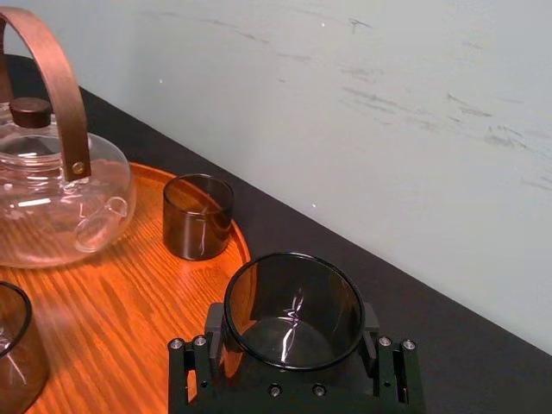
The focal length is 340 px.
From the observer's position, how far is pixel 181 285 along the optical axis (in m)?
0.30

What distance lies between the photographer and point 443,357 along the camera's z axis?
301 millimetres

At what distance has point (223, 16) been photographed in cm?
41.2

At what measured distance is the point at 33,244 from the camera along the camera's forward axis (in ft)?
0.83

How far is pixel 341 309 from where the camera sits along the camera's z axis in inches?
7.28

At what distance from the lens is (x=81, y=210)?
0.26 metres

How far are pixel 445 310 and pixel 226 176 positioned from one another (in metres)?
0.32

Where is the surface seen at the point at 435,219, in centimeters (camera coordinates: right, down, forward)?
(16.5, 0.7, 35.4)

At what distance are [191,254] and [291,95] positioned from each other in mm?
217

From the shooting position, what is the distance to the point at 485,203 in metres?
0.32

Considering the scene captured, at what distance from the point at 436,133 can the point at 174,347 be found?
0.971ft

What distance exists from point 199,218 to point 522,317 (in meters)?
0.33

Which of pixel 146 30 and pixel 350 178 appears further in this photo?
pixel 146 30

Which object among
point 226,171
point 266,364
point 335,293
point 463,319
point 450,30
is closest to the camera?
point 266,364

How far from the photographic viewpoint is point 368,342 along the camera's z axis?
159 millimetres

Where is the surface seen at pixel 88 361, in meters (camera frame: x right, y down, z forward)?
(-0.130, 0.102, 0.230)

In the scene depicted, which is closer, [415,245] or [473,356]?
[473,356]

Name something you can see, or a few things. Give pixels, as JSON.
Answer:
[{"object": "glass", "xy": [293, 302]}]
